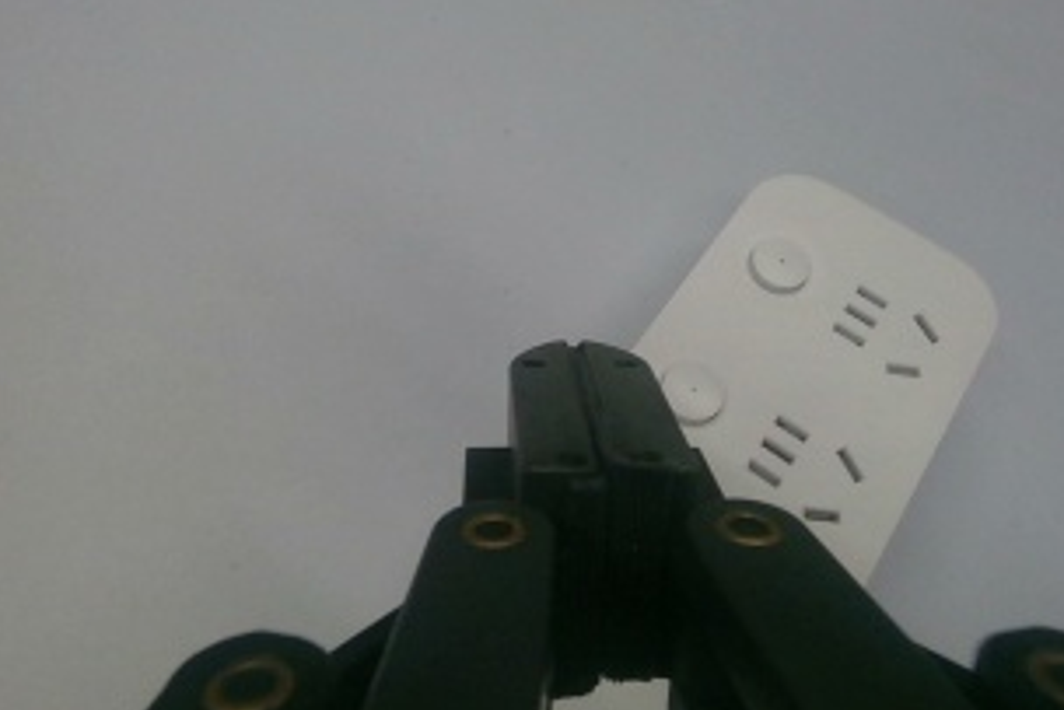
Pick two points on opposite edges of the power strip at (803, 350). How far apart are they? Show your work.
Physical span ≈ 6.4 cm
Endpoints: (692, 277), (940, 440)
Span in pixels = sqrt((940 - 692)^2 + (440 - 277)^2) = 297 px
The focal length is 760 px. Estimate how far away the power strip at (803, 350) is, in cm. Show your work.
Depth = focal length * physical span / span in pixels = 760 * 6.4 / 297 = 16.4 cm
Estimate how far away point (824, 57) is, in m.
0.254
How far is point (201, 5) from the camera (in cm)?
25.3
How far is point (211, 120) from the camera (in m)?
0.232
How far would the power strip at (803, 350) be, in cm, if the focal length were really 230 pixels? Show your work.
Depth = focal length * physical span / span in pixels = 230 * 6.4 / 297 = 5.0 cm
